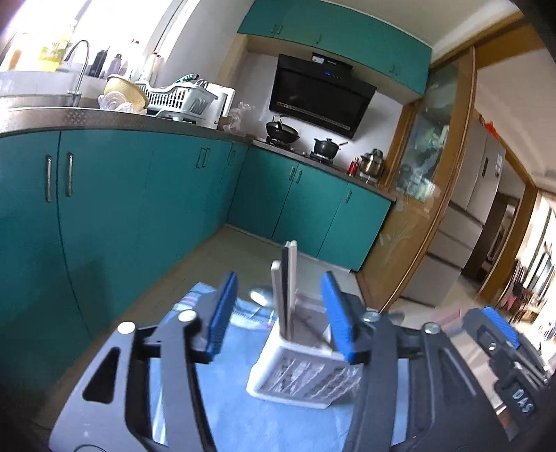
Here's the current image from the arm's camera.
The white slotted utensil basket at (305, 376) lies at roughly 0.21 m from the camera.
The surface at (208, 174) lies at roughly 1.12 m from the camera.
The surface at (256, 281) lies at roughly 1.32 m from the camera.
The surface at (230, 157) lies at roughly 1.35 m from the camera.
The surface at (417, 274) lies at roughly 1.60 m from the camera.
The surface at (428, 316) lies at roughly 1.53 m from the camera.
